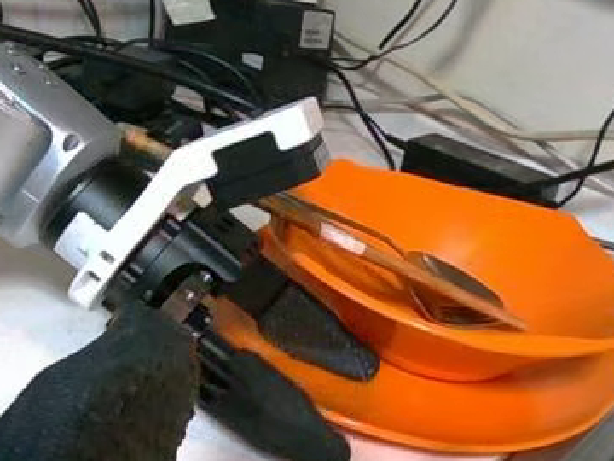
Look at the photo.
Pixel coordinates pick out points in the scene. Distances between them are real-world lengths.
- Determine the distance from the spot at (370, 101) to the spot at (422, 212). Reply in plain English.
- Straight line: 32.6 cm.
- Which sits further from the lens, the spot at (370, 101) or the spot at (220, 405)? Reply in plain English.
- The spot at (370, 101), by depth.
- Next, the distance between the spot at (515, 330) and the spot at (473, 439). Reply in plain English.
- 6.9 cm or so.
